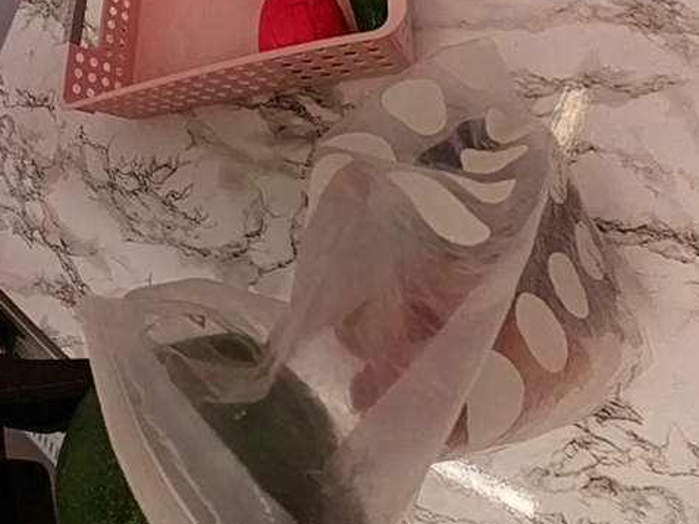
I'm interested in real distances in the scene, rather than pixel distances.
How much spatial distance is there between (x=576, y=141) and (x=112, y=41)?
15.75 inches

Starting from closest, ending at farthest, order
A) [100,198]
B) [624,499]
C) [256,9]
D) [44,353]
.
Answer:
[624,499] < [256,9] < [100,198] < [44,353]

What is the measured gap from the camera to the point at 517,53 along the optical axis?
1.039ft

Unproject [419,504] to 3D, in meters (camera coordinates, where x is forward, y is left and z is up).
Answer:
(0.340, -0.053, -0.176)

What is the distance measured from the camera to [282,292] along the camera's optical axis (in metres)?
0.378

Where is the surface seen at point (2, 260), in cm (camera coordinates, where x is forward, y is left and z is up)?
(51.0, 41.6, -0.3)

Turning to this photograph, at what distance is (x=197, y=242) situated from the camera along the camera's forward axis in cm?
40.4

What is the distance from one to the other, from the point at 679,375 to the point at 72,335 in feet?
1.737

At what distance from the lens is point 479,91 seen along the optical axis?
0.318 meters

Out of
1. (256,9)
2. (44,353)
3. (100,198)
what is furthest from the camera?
(44,353)

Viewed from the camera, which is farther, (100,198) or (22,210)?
(22,210)

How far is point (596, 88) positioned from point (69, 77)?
0.409 m

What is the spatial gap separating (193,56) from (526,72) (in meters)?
0.278

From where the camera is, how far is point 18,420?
112mm

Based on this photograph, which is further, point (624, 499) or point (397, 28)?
point (624, 499)

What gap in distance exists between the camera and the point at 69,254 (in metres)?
0.462

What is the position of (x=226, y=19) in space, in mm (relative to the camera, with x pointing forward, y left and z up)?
(393, 103, 208)

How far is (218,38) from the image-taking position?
0.396 meters

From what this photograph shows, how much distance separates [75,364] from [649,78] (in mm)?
354

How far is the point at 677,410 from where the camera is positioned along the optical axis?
0.920ft

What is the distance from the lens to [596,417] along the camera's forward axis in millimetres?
300

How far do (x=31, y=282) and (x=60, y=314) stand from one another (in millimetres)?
65
